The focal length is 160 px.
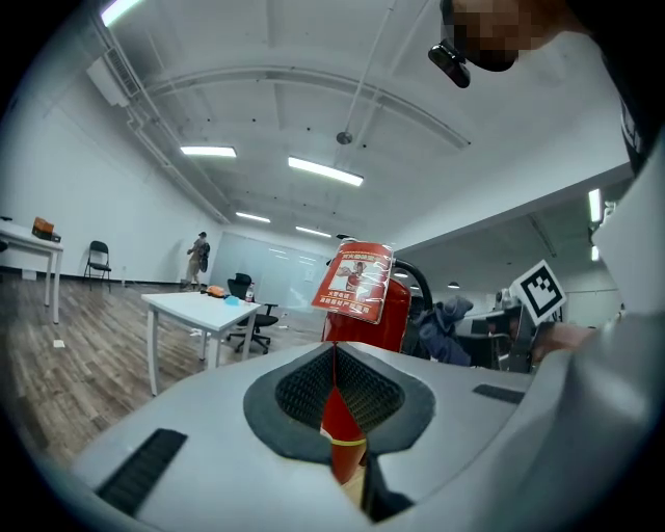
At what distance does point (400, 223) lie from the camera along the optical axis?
3.358m

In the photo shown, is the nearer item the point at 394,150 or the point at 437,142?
the point at 437,142

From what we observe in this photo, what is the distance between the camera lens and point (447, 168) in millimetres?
2031

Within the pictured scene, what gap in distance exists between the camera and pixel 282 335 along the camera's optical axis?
2.894 meters

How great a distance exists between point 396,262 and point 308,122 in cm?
322.0

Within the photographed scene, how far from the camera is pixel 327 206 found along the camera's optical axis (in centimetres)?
502.2

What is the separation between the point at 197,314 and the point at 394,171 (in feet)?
12.532

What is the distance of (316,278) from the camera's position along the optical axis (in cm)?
599.5

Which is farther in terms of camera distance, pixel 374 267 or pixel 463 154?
pixel 463 154

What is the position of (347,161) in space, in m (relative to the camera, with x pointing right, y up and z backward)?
(0.295, 2.216, -2.973)

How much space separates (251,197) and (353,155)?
4.171 m

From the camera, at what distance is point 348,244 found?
0.866ft

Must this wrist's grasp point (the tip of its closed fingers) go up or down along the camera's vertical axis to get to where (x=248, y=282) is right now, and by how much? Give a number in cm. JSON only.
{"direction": "down", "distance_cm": 22.8}

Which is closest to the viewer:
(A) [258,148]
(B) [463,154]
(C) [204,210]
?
(B) [463,154]

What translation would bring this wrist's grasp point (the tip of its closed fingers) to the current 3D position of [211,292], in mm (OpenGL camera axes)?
(-1185, -207, -1169)

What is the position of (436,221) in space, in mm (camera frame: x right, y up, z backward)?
(1652, 702, -2201)

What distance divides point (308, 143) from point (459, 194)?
287.0cm

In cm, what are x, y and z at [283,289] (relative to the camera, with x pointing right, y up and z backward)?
(-190.6, -90.2, -572.5)

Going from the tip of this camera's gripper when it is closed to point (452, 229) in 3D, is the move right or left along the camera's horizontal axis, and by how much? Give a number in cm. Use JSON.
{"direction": "right", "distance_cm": 165.7}

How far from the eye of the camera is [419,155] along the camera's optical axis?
233.1 cm

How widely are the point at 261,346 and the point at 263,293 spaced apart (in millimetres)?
3759

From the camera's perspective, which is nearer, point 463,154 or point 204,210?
point 463,154

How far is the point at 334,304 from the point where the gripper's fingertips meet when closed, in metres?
0.081

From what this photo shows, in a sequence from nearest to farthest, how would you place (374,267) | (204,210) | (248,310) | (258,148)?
1. (374,267)
2. (248,310)
3. (258,148)
4. (204,210)

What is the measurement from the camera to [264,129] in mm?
2341

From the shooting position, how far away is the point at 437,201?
2.234m

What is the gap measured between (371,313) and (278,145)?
3.879 meters
